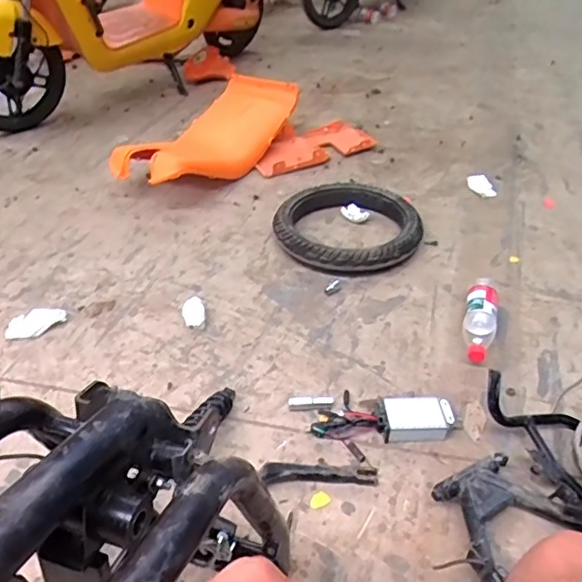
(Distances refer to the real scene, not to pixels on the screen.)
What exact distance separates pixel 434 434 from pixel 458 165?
0.877 metres

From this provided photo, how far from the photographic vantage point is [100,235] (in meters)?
1.338

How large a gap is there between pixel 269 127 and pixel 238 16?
0.631 m

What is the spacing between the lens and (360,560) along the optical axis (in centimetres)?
77.7

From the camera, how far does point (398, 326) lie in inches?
44.24

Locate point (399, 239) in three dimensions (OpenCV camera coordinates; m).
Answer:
(0.237, -0.113, 1.195)

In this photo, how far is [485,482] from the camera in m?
0.818

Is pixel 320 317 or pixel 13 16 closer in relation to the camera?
pixel 320 317

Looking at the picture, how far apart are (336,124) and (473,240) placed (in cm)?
57.8

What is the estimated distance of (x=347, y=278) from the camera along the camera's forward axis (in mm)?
1207

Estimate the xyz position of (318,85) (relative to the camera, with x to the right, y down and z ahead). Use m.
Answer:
(0.096, -0.708, 1.886)

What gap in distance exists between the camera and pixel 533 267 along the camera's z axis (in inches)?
47.47

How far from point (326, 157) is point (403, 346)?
26.34 inches

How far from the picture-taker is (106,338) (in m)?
1.092

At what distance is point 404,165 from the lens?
1.472m

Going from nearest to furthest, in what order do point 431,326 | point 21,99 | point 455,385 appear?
1. point 455,385
2. point 431,326
3. point 21,99

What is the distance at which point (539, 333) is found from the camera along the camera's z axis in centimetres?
107.3

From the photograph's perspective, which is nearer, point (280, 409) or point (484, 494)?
point (484, 494)

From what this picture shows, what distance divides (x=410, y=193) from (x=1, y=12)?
4.000 feet

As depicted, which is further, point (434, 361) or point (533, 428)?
point (434, 361)

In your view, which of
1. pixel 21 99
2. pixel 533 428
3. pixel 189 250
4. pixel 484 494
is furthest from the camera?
pixel 21 99

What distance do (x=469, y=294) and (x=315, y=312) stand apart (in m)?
0.316

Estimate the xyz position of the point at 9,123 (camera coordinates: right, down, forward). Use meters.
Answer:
(-0.854, -0.510, 1.659)
